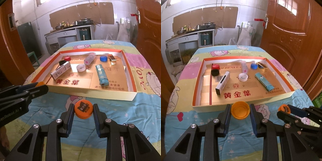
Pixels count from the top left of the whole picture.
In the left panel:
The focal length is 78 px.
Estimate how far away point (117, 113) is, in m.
0.143
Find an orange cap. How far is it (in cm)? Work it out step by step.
Position in the image: (83, 111)
Edge pixels: (83, 99), (83, 119)
Apparent size = 119 - 99 = 20 px
True size ≈ 3.1 cm
Distance = focal length · true size / apparent size = 78 · 3.1 / 20 = 12.1 cm
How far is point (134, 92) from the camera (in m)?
0.133
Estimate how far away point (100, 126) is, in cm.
7.2
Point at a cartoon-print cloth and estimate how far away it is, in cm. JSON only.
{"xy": [110, 112], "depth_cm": 14.6}
